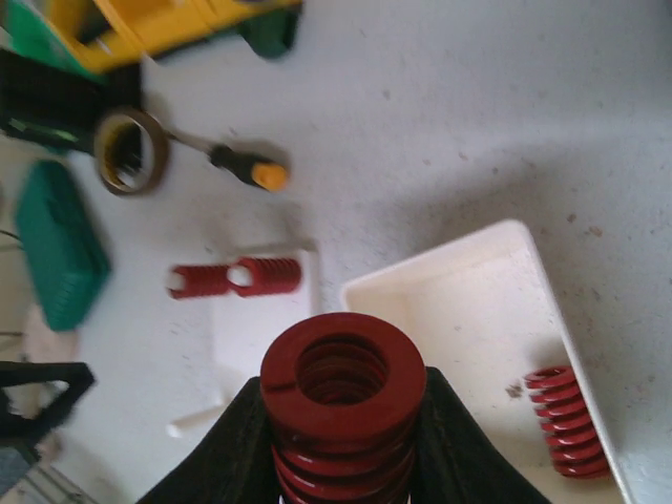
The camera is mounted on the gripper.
<question>Tell me how far it is between pixel <399, 389> and pixel <434, 72>. (in centimetres) Just the number.</question>
<answer>26.6</answer>
<question>Next: pixel <434, 72> or pixel <560, 408>, which is closer to the camera?</question>
<answer>pixel <560, 408></answer>
<question>How far is pixel <412, 28> located from pixel <470, 185>? (in centimetres) Just the number.</question>
<answer>12.7</answer>
<question>What distance is pixel <151, 439> from the camera at? (in centimetres) Just the number.</question>
<answer>45.5</answer>
<question>Distance of pixel <162, 139> relative to pixel <560, 408>? (in centimetres) Just the number.</question>
<answer>44.0</answer>
<question>Say which is more distant from the camera: pixel <470, 185> or pixel <399, 389>.</question>
<answer>pixel <470, 185></answer>
